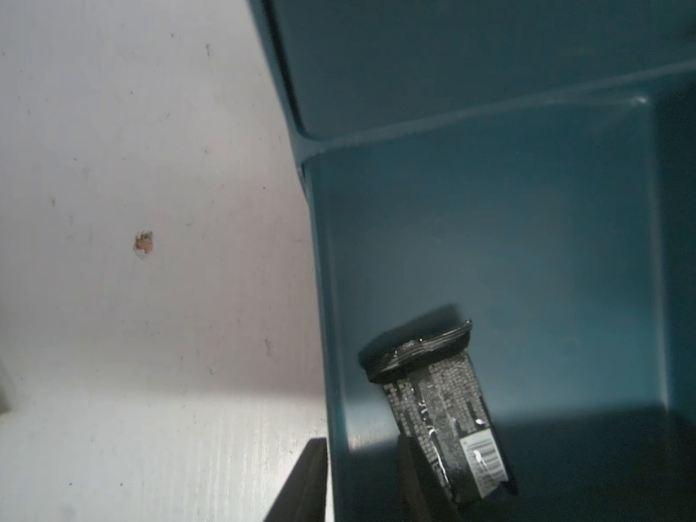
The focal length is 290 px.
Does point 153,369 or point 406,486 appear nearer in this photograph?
point 406,486

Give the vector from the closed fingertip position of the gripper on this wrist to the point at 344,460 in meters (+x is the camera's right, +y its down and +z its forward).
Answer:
(0.000, 0.037, 0.046)

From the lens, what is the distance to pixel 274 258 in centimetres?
14.8

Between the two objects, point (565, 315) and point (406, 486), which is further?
point (565, 315)

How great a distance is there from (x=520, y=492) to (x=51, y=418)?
0.228 m

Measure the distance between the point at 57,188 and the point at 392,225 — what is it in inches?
6.52

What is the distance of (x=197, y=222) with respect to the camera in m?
0.147

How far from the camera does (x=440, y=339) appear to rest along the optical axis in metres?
0.136

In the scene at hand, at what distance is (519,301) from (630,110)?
3.78 inches

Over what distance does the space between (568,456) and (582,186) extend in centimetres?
12.3

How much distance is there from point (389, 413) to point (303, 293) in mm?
69

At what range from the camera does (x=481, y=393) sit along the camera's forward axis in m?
0.135

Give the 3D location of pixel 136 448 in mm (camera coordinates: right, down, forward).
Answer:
(-103, 85, 135)

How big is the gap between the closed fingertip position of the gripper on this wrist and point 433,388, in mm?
59

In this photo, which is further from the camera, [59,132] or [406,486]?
[59,132]

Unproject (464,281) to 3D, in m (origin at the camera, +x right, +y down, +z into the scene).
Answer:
(0.056, 0.009, 0.141)

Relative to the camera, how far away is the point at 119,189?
0.144 m

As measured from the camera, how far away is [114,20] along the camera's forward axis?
15.0cm

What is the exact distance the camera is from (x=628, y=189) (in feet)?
0.464

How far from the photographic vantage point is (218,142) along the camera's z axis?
0.495ft

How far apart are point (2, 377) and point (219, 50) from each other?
18.3cm

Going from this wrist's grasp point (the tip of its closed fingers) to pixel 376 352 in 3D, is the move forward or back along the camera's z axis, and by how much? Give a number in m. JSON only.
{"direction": "forward", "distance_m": 0.050}

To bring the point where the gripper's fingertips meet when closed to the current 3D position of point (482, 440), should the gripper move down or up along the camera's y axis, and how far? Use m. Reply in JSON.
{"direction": "down", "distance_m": 0.023}

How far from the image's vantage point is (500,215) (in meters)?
0.140

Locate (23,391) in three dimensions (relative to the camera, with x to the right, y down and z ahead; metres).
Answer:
(-0.154, 0.058, 0.132)
